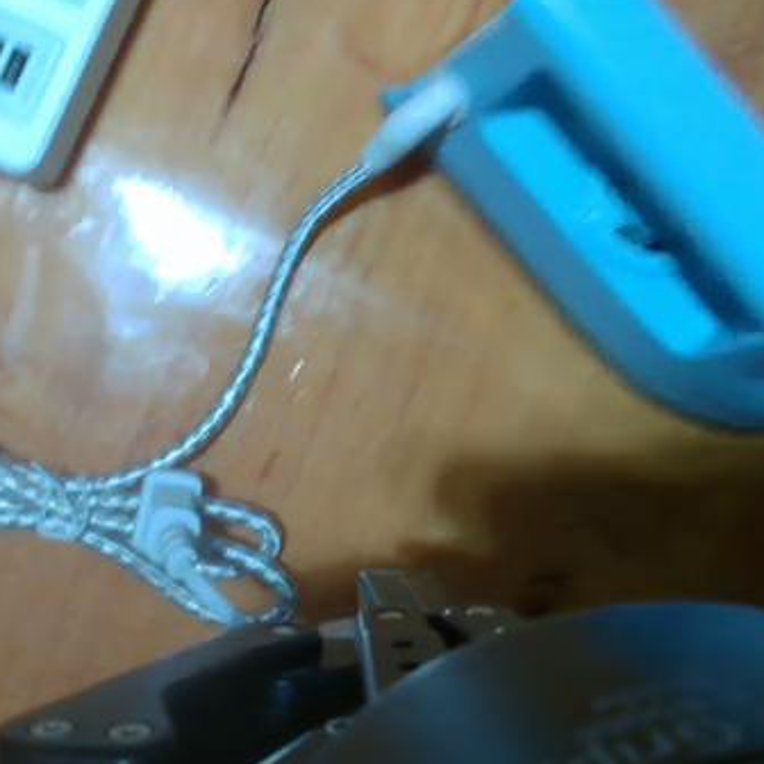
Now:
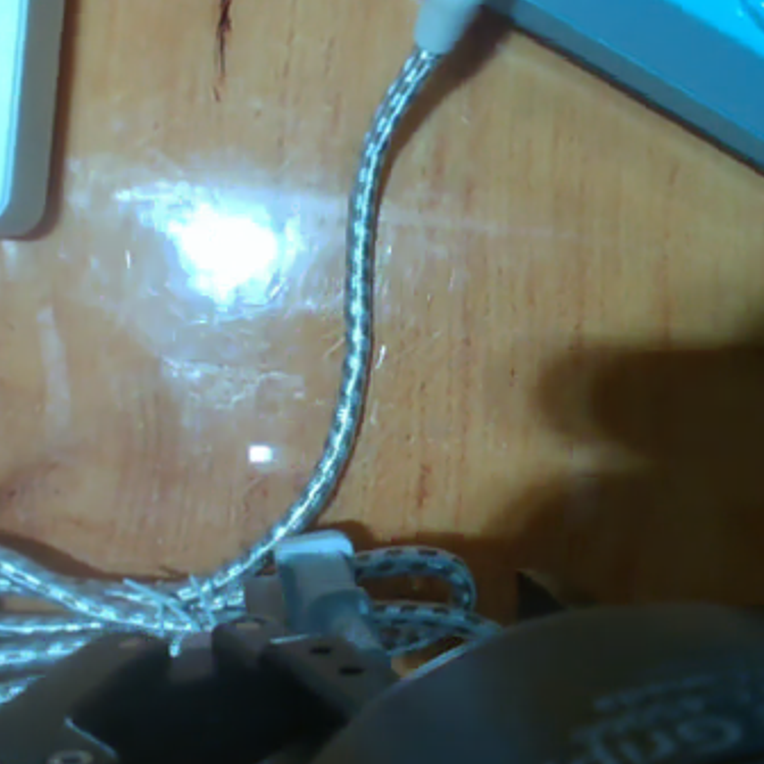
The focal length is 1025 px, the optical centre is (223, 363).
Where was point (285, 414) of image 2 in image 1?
[186, 383]
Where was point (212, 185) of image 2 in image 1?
[189, 200]
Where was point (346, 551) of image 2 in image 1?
[197, 493]
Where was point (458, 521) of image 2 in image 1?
[283, 500]
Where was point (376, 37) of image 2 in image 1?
[342, 137]
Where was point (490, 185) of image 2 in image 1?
[384, 271]
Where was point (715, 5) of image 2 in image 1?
[557, 209]
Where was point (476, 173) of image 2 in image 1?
[377, 259]
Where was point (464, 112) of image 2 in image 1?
[384, 213]
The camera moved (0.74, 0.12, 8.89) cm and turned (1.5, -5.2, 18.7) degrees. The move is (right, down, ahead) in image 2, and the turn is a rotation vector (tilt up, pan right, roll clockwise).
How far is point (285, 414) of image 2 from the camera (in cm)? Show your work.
Same point in image 1: (186, 383)
Lens distortion: small
With the camera's turn undone = (186, 383) rotated by (-1.5, 5.2, -18.7) degrees = (290, 405)
Parallax in y = 405 - 414 = -9 px, too small to triangulate
Estimated depth ≈ 28.1 cm
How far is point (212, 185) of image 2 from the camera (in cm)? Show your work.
Same point in image 1: (189, 200)
Lens distortion: small
With the camera's turn undone = (189, 200) rotated by (-1.5, 5.2, -18.7) degrees = (234, 231)
Parallax in y = 231 - 185 = 46 px
Pixels from centre = 231 - 363 = -132 px
Depth = (focal length × move down - pixels from centre × move ahead) / parallax = (1025 × 0.12 - (-132) × 8.89) / 46 = (123 - (-1173.48)) / 46 = 1296.48 / 46 = 28.2 cm
